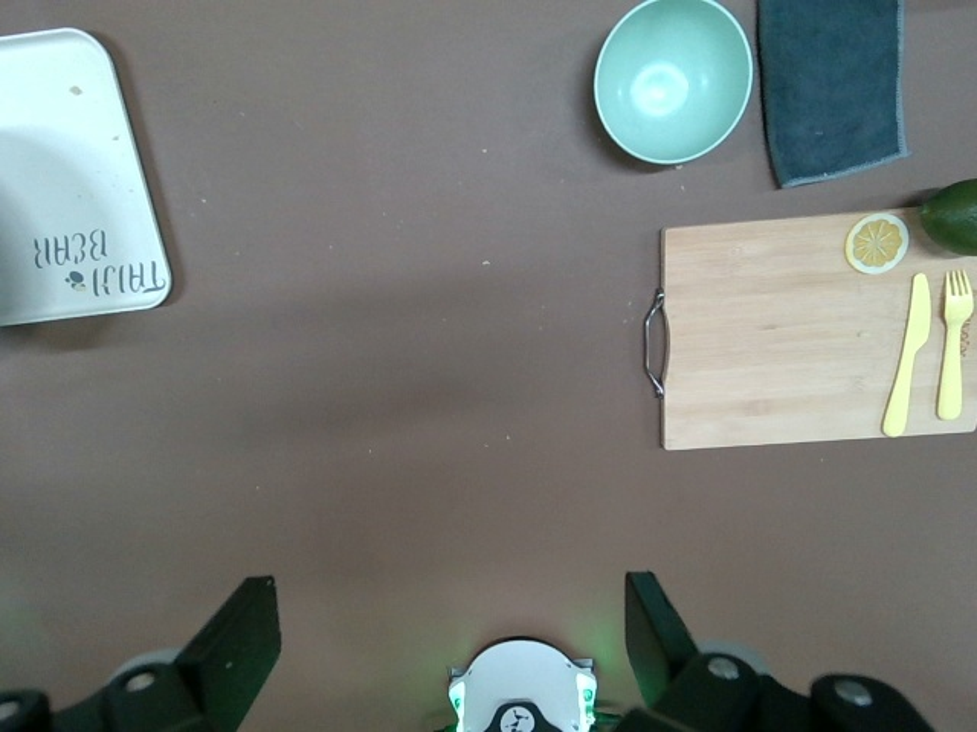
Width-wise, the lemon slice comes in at 0.058 metres.
